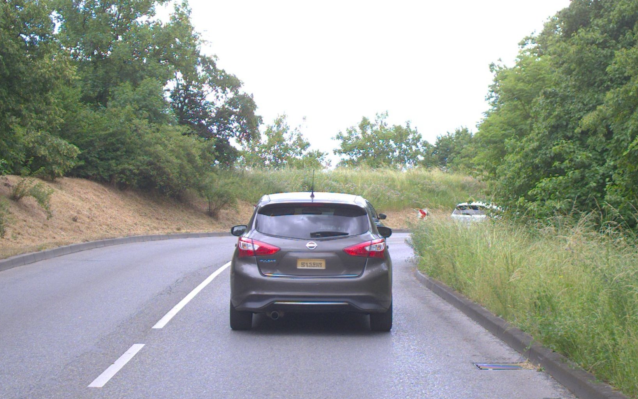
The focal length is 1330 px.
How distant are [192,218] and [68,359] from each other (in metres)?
37.3

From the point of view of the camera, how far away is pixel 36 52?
3649 centimetres

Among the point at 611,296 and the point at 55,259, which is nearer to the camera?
the point at 611,296

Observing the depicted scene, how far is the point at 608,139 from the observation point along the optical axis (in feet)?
75.7

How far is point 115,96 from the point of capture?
5509cm

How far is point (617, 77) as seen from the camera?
23.2m

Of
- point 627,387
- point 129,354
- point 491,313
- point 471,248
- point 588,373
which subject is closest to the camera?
point 627,387

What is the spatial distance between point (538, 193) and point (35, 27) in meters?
16.4

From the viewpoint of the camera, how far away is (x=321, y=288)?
1353cm

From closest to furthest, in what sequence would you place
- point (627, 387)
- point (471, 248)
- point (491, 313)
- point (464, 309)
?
point (627, 387)
point (491, 313)
point (464, 309)
point (471, 248)

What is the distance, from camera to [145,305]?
17472mm

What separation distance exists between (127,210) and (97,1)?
12.6m

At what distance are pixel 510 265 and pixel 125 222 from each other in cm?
2793

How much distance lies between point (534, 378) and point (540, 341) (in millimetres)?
1753

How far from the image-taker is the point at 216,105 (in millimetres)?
60931

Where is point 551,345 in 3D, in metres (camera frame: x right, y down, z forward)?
(2.11, 1.31, 12.10)

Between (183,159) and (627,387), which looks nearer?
(627,387)

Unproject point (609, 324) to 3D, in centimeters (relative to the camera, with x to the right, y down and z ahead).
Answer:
(221, 94, 1017)

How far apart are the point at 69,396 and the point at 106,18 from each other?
45.0 m

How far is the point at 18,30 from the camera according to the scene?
123ft

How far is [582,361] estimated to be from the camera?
10.9m

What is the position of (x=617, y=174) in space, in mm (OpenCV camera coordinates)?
(5042, -413, 22577)

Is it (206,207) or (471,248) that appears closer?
(471,248)
